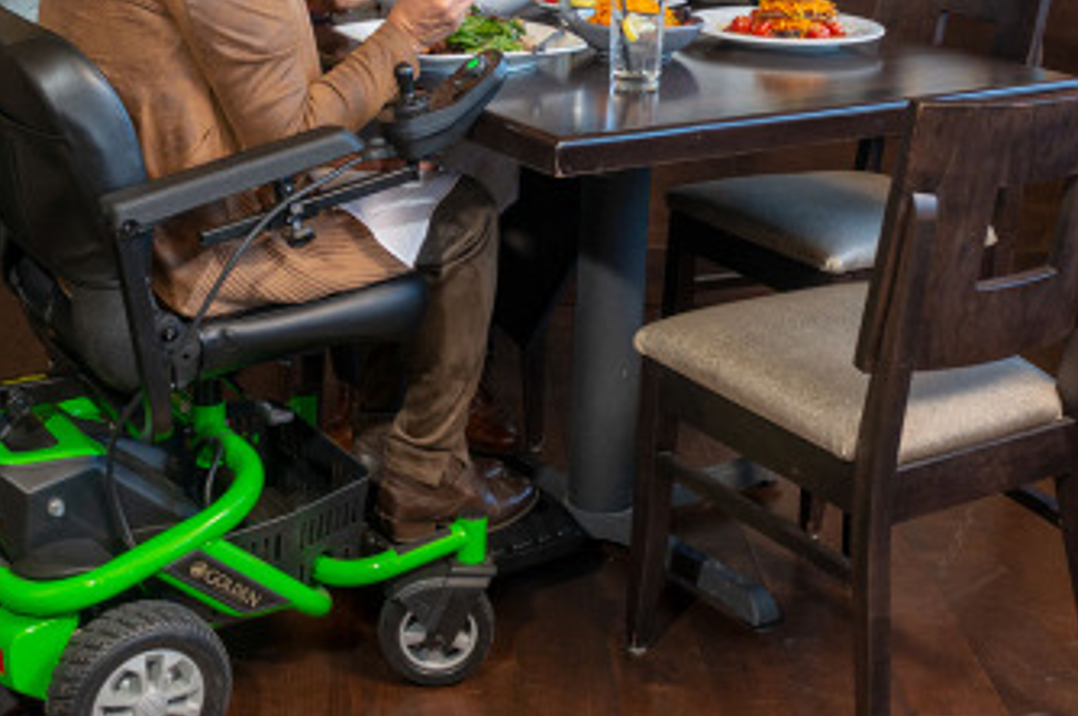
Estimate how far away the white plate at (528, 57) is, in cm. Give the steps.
Endpoints: (340, 48), (587, 46)
Real span ≈ 35.5 cm
Span in the image = √((587 - 340)² + (48 - 46)²) = 247 px
Focal length ≈ 1870 px
Distance from the camera = focal length × real span / span in the image = 1870 × 35.5 / 247 = 268.8 cm
